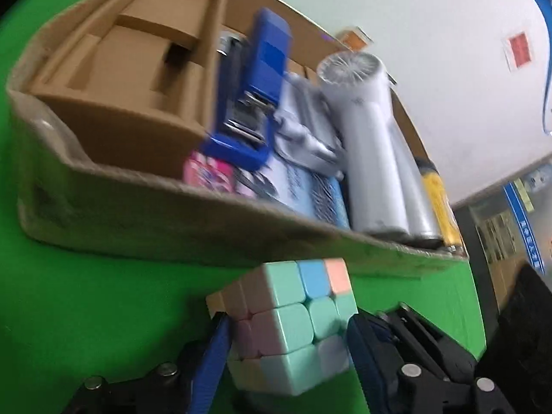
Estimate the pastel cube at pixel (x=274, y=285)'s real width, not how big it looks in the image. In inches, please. 0.7
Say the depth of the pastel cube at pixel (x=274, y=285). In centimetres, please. 10.1
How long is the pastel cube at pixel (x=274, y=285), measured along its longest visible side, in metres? 0.024
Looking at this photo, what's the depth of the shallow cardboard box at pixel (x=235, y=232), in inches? 4.3
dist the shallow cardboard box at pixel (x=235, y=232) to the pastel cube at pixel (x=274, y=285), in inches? 1.1
